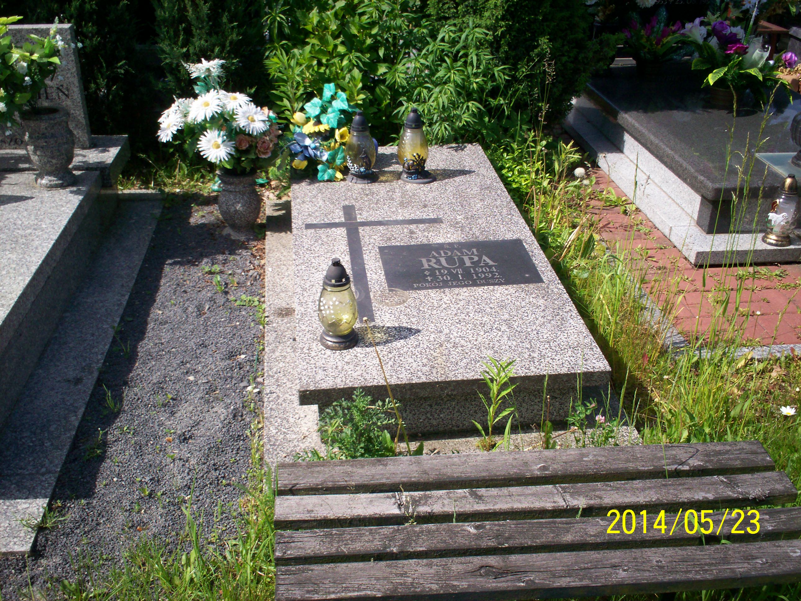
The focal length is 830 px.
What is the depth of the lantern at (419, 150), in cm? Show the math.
Endpoints: (412, 108), (430, 182)
Physical size ≈ 29.3 cm
Size in the image = sqrt((430 - 412)^2 + (182 - 108)^2) = 76 px
Depth = focal length * physical size / size in the image = 830 * 29.3 / 76 = 320.0 cm
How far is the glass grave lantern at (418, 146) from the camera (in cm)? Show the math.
Endpoints: (411, 108), (428, 183)
Physical size ≈ 29.1 cm
Size in the image = sqrt((428 - 411)^2 + (183 - 108)^2) = 77 px
Depth = focal length * physical size / size in the image = 830 * 29.1 / 77 = 313.7 cm
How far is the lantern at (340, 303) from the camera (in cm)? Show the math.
Endpoints: (336, 257), (337, 350)
Physical size ≈ 24.8 cm
Size in the image = sqrt((337 - 336)^2 + (350 - 257)^2) = 93 px
Depth = focal length * physical size / size in the image = 830 * 24.8 / 93 = 221.3 cm
